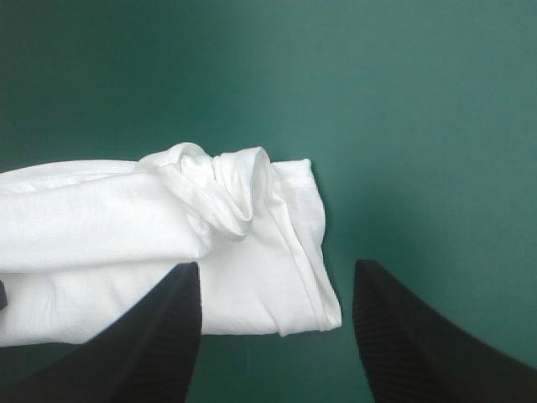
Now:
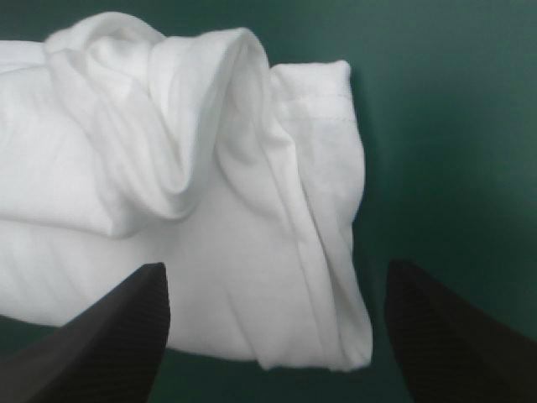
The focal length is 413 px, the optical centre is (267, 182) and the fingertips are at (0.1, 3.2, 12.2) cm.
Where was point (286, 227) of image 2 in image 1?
[286, 249]
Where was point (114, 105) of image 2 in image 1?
[202, 187]
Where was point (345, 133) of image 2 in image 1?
[312, 194]
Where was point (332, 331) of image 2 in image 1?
[319, 304]
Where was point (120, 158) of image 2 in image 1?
[214, 210]
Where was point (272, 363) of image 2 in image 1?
[286, 330]
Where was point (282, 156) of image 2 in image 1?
[279, 210]
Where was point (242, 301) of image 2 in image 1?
[265, 295]
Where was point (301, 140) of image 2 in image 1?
[289, 201]
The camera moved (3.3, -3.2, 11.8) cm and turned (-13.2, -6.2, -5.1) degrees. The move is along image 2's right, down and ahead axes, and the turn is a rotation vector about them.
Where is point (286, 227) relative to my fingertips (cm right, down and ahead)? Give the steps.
In image 1: (286, 249)
Lens distortion: small
Corrected for the turn = (286, 249) rotated by (13.2, 6.2, 5.1) degrees = (329, 157)
Shift in y = 157 - 227 = -70 px
Pixels from centre = 157 - 182 = -25 px
Depth = (focal length · move down - pixels from centre · move ahead) / shift = (413 · (-3.2) - (-25) · 11.8) / (-70) = (-1321.6 - (-295)) / (-70) = -1026.6 / (-70) = 14.7 cm
Right of the camera = (x - centre x) · depth / focal length = (286 - 267) · 14.7 / 413 = 0.7 cm
Down from the camera = (y - centre y) · depth / focal length = (227 - 182) · 14.7 / 413 = 1.6 cm
From the fingertips = (right, down, depth) - fingertips = (0.7, 1.6, 14.7) - (0.1, 3.2, 12.2) = (0.6, -1.6, 2.5) cm
Between the fingers? no
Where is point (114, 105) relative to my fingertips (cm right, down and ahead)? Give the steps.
In image 1: (202, 187)
Lens distortion: small
Corrected for the turn = (202, 187) rotated by (13.2, 6.2, 5.1) degrees = (250, 87)
Shift in x = 250 - 114 = 136 px
Pixels from centre = 250 - 267 = -17 px
Depth = (focal length · move right - pixels from centre · move ahead) / shift = (413 · 3.3 - (-17) · 11.8) / 136 = (1362.9 - (-200.6)) / 136 = 1563.5 / 136 = 11.5 cm
Right of the camera = (x - centre x) · depth / focal length = (114 - 267) · 11.5 / 413 = -4.3 cm
Down from the camera = (y - centre y) · depth / focal length = (105 - 182) · 11.5 / 413 = -2.1 cm
From the fingertips = (right, down, depth) - fingertips = (-4.3, -2.1, 11.5) - (0.1, 3.2, 12.2) = (-4.4, -5.3, -0.7) cm
Between the fingers? no
